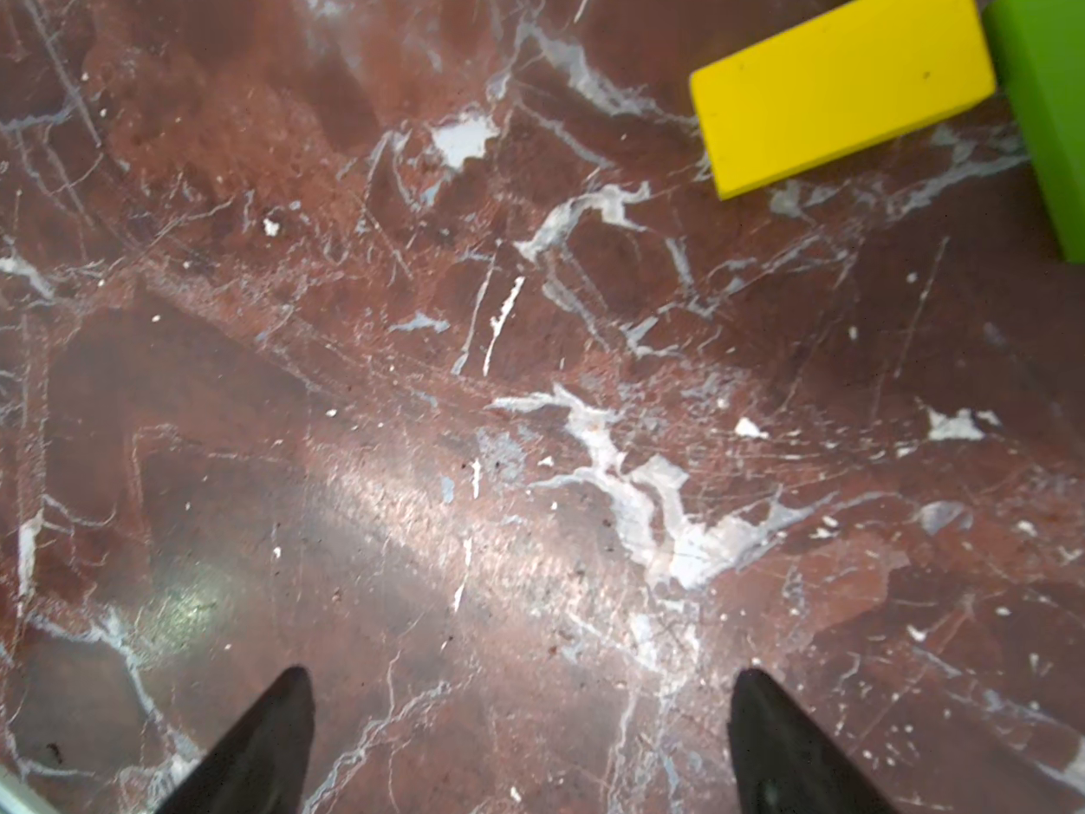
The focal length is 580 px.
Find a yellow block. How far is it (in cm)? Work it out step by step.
Position in the image: (881, 68)
Edge pixels: (816, 19), (869, 145)
Apparent size = √((869 - 816)² + (145 - 19)²) = 137 px
True size ≈ 3.1 cm
Depth = focal length · true size / apparent size = 580 · 3.1 / 137 = 13.1 cm
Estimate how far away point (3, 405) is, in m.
0.263
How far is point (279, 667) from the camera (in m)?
0.231
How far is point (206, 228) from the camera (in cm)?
21.9
